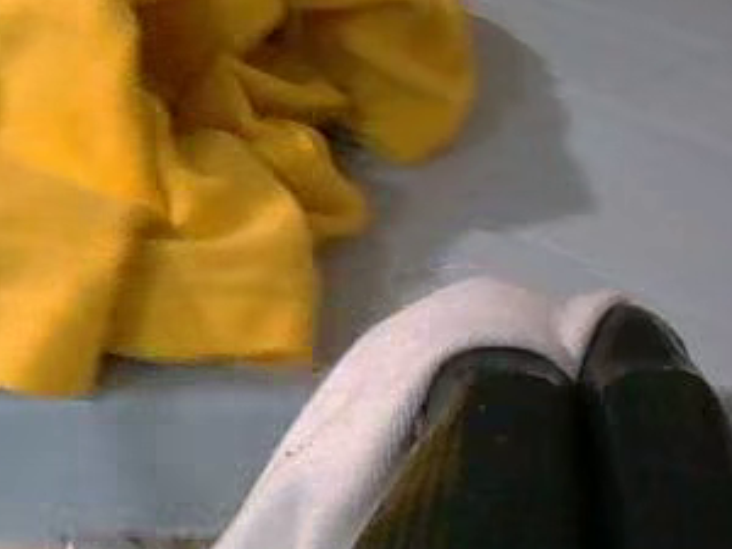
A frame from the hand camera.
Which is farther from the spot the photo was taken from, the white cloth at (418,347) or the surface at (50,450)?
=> The surface at (50,450) is further away.
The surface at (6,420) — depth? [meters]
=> Roughly 0.219 meters.
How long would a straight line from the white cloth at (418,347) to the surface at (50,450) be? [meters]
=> It's about 0.153 meters.
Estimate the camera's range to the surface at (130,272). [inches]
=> That's 8.2 inches.
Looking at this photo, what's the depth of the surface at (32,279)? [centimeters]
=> Estimated at 20.9 centimeters.
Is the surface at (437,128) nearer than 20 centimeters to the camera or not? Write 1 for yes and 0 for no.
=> 0
